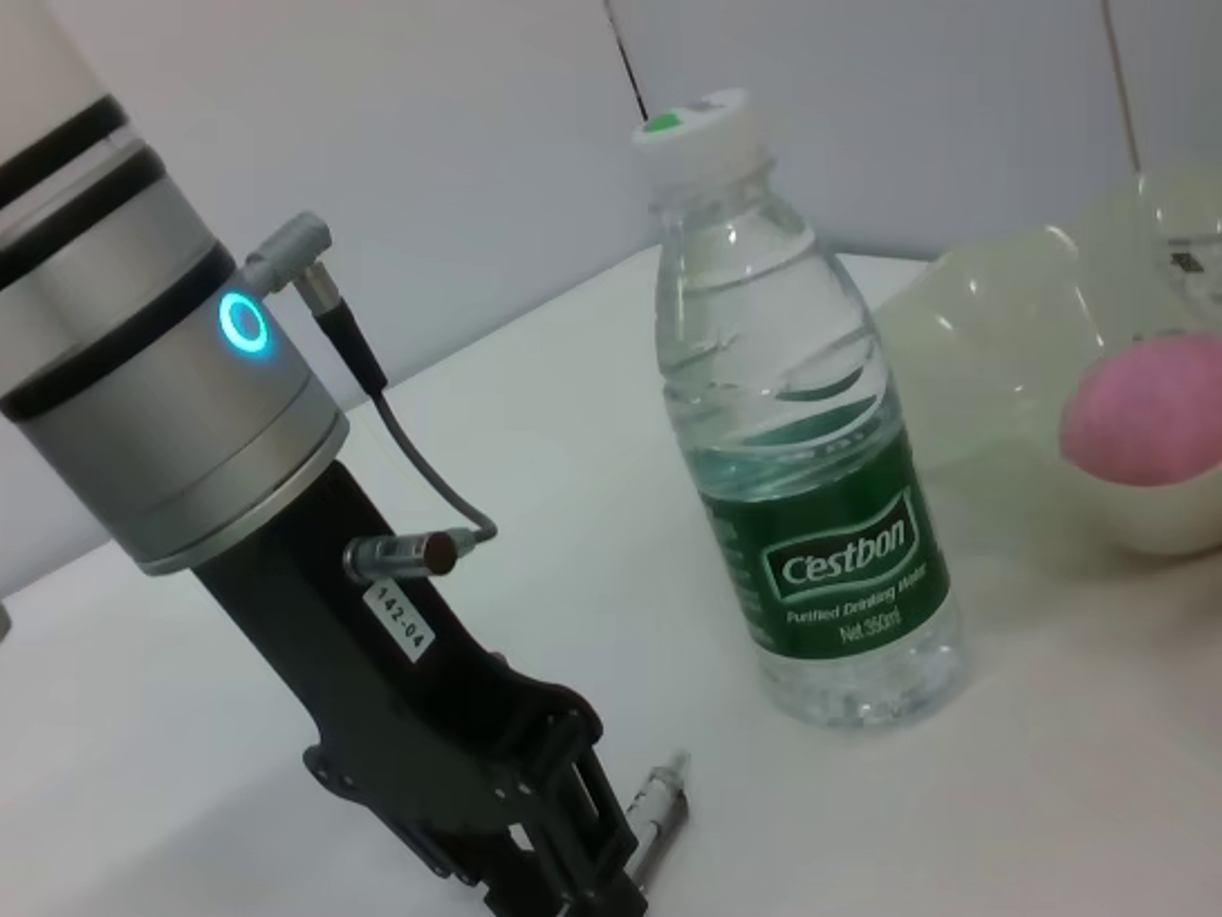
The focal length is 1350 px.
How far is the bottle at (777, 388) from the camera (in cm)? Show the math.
Real size ~ 17.6 cm
Edge pixels: (684, 109), (889, 723)
Size in the image = sqrt((889 - 684)**2 + (723 - 109)**2) = 647 px
Depth = focal length * real size / size in the image = 1350 * 17.6 / 647 = 36.7 cm
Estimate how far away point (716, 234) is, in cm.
33.6
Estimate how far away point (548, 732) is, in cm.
30.3
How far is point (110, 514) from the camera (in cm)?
27.4
